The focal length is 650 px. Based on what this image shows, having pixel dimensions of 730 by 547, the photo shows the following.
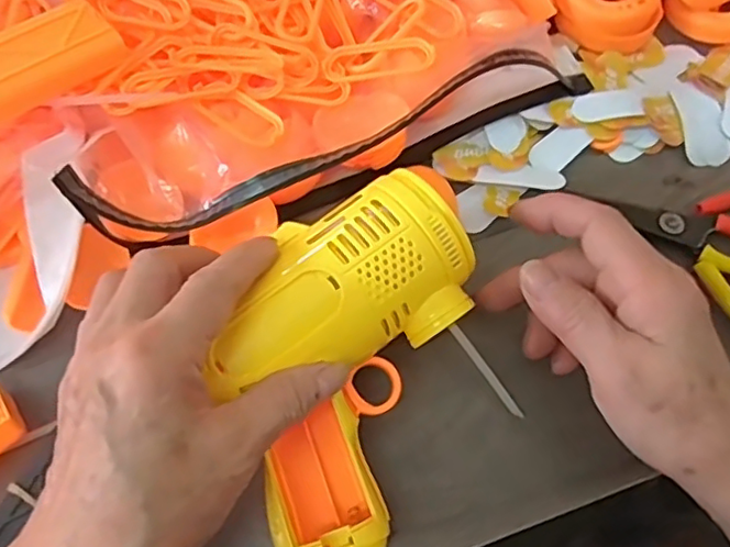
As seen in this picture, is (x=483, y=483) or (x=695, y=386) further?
(x=483, y=483)

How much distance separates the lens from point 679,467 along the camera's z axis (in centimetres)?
23.6

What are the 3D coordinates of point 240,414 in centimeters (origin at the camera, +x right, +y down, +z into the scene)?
(-4.2, 4.7, 21.9)

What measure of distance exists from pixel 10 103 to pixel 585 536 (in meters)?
0.393

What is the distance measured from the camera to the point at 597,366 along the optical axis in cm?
24.5

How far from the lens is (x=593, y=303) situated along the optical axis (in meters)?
0.253

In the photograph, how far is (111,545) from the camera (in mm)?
188

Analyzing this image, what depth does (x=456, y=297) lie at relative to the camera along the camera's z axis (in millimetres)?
273

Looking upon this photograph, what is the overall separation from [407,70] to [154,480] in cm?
22.5

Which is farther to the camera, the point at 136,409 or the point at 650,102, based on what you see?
the point at 650,102

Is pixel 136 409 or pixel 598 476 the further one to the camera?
pixel 598 476

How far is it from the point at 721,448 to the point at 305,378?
0.150 meters

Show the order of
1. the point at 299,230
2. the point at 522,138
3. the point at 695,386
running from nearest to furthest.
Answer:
the point at 695,386 < the point at 299,230 < the point at 522,138

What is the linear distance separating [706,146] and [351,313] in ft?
0.742

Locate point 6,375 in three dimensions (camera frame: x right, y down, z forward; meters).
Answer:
(-0.166, 0.047, 0.302)

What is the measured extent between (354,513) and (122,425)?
11.1cm

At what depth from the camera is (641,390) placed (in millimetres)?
233

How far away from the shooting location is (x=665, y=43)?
38.7cm

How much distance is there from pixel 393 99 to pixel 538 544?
311mm

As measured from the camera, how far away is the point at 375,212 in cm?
26.2

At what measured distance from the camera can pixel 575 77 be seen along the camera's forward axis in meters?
0.358

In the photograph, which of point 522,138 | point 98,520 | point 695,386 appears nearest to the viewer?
point 98,520

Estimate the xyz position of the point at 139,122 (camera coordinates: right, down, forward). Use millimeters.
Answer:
(-105, -71, 305)
